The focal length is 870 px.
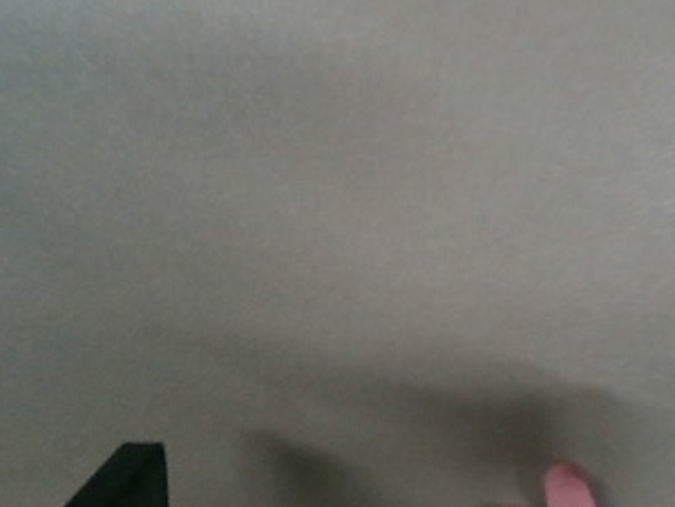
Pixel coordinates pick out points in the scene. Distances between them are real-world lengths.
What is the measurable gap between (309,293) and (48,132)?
6.1 centimetres

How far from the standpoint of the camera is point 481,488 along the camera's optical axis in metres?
0.182

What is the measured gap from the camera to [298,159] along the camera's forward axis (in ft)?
0.580

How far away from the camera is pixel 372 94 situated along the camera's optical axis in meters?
0.173

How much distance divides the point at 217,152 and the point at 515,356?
0.073 m

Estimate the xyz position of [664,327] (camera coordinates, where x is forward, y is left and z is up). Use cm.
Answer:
(17.1, -6.7, -1.5)

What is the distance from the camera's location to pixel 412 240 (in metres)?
0.176

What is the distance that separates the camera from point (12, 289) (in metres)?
0.189

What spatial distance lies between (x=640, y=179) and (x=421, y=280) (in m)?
0.049

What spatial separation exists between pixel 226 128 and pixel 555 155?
6.6 cm

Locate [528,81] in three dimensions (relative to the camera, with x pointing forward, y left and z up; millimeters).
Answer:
(168, -38, 34)

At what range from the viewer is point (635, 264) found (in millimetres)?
170

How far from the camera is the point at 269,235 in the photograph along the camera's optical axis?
0.180 m

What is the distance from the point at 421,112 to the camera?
17.2 cm

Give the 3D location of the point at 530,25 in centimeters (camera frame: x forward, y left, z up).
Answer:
(16.6, -3.8, 4.5)

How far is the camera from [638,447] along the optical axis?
176mm

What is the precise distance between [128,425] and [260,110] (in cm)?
7.0
